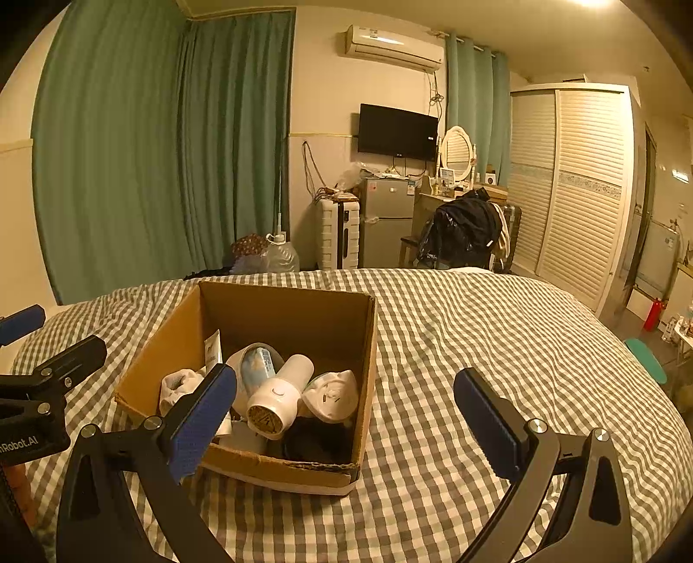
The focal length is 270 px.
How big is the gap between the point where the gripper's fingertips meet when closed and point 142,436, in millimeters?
97

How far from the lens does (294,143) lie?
6.521 ft

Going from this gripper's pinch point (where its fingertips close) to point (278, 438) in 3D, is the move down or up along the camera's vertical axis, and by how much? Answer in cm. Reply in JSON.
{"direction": "down", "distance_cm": 10.4}

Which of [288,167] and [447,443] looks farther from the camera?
[288,167]

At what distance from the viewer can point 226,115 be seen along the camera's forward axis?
1.717 metres

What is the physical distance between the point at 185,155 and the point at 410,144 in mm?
1895

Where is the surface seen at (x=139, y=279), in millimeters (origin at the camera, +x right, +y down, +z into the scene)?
(-1124, -30, 1183)

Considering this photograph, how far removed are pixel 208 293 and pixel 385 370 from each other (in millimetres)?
255

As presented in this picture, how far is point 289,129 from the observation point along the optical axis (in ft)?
6.325

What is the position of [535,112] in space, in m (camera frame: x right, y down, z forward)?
(1.826, -1.627, 1.603)

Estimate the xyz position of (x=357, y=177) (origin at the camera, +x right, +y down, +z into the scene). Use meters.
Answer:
(0.142, -0.902, 2.116)

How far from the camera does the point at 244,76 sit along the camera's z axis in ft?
5.241

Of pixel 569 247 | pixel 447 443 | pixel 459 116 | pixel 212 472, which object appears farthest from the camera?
pixel 459 116

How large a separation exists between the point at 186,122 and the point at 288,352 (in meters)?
2.176

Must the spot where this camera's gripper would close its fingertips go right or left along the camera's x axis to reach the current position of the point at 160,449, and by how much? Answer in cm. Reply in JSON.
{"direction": "left", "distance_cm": 5.4}

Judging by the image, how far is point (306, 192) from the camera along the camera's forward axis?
218.1 cm

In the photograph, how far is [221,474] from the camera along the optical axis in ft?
0.646

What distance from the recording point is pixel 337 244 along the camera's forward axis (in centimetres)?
202.4

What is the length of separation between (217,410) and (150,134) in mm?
1854

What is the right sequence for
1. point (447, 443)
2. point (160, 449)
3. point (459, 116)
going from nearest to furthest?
point (160, 449) → point (447, 443) → point (459, 116)

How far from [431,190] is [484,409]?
231.7 centimetres

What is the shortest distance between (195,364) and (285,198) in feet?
6.836

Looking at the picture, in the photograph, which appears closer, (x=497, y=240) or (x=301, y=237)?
(x=497, y=240)

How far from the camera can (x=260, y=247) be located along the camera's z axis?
84.12 inches

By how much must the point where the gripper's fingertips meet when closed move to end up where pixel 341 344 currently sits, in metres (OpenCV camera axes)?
(0.000, 0.039, 0.202)

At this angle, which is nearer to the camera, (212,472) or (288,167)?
(212,472)

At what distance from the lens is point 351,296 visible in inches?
11.56
